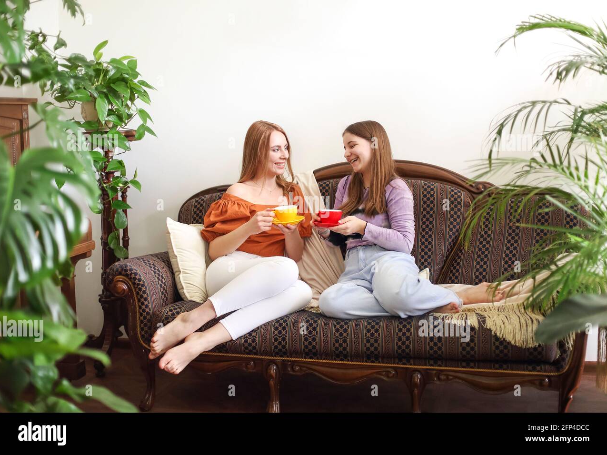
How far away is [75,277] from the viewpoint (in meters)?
3.34

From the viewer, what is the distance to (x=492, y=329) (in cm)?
200

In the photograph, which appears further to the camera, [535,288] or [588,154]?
[588,154]

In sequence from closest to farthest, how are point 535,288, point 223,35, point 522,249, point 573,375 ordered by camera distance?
point 535,288 → point 573,375 → point 522,249 → point 223,35

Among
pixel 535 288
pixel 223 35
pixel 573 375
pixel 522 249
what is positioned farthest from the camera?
pixel 223 35

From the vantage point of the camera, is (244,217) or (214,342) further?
(244,217)

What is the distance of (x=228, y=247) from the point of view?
247cm

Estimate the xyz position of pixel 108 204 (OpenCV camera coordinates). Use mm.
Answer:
(-999, -116, 2864)

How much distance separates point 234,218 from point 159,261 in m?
0.38

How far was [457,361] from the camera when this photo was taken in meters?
2.05

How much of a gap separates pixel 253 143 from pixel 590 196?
4.74ft

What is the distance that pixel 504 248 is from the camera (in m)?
2.52

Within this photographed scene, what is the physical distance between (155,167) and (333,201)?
1097mm

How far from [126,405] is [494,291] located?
48.6 inches

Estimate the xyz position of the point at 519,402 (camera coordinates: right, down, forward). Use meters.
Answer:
(0.92, 0.75, 2.39)

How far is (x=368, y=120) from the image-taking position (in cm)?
284

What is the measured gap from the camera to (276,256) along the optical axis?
245 centimetres

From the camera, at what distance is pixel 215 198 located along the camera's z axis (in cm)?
287

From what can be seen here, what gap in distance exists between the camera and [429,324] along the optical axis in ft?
6.78

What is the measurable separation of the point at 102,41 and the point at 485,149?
2.21 metres

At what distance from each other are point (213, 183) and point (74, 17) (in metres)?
1.07

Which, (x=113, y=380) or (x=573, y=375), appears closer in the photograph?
(x=573, y=375)

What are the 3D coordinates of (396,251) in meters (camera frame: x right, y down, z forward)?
(0.40, 0.10, 2.40)
